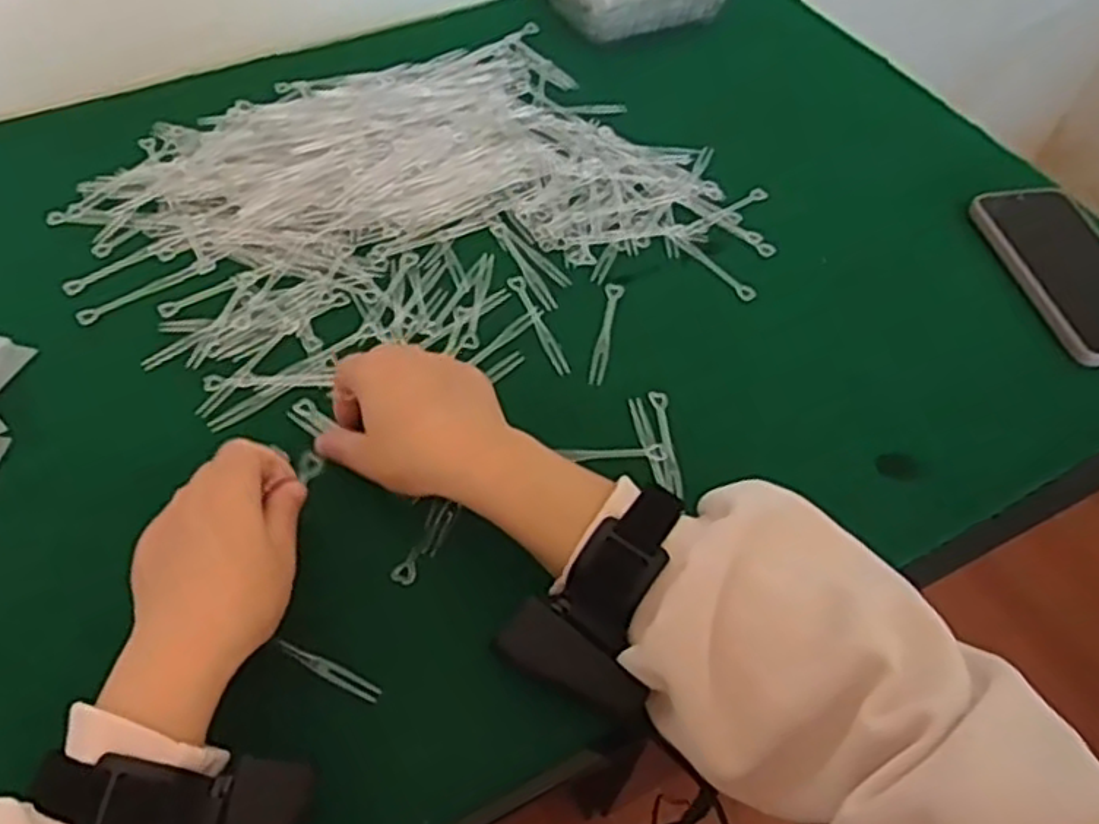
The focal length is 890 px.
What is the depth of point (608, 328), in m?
0.577
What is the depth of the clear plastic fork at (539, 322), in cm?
57.8
